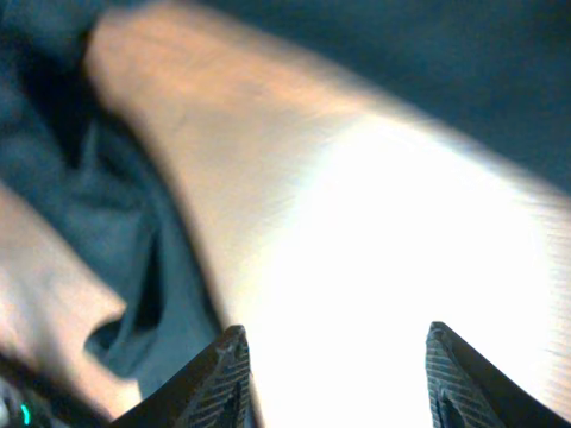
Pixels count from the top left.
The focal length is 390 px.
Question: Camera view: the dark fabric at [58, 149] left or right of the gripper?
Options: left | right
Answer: left

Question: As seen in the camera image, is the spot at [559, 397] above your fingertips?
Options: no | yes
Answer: no

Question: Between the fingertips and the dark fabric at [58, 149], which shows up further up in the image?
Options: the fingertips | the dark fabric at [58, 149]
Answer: the dark fabric at [58, 149]

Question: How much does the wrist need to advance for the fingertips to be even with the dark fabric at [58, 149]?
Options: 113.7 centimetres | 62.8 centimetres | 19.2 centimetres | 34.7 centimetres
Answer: 19.2 centimetres

